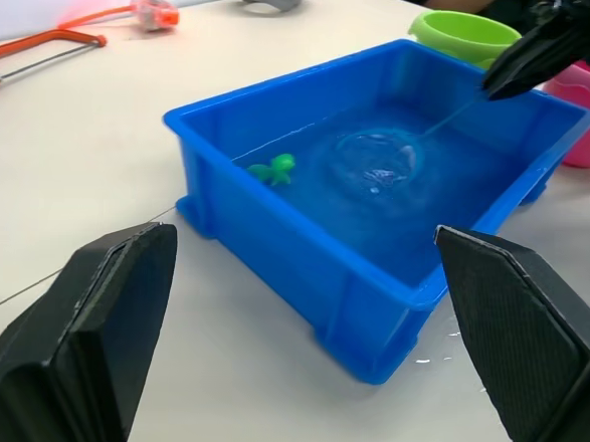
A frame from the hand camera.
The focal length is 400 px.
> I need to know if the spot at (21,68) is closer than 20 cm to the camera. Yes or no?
No.
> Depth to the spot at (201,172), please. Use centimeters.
Approximately 24.6 cm.
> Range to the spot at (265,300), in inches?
Approximately 10.2 in.
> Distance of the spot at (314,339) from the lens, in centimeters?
Approximately 24.2 cm.
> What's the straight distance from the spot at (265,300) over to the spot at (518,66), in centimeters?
Approximately 25.3 cm.
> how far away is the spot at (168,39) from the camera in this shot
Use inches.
Approximately 23.1 in.
